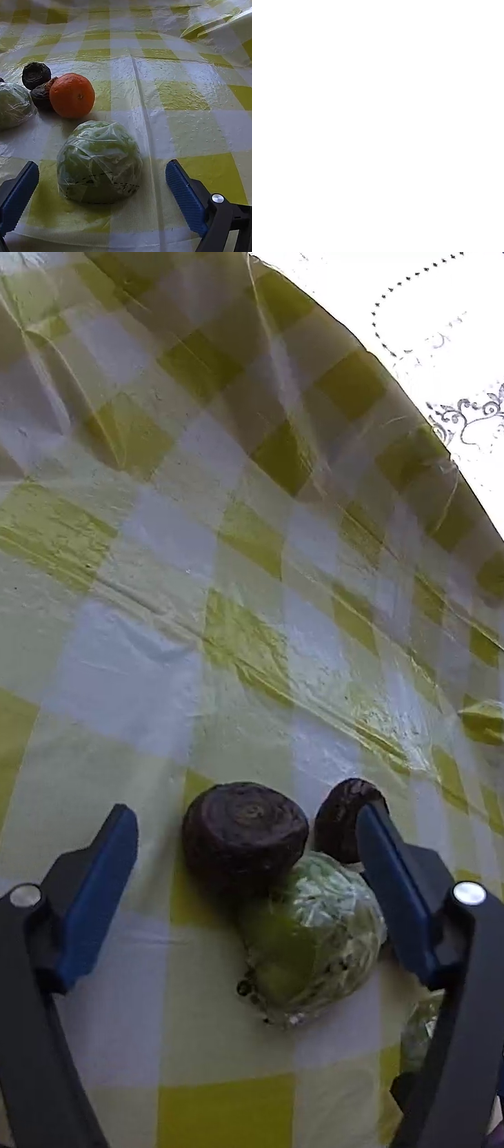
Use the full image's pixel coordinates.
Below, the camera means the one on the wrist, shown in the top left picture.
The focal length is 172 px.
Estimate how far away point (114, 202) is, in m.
0.105
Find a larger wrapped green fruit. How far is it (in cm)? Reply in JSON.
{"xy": [99, 169], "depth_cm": 9.4}
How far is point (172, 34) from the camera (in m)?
0.346
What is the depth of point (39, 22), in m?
0.401
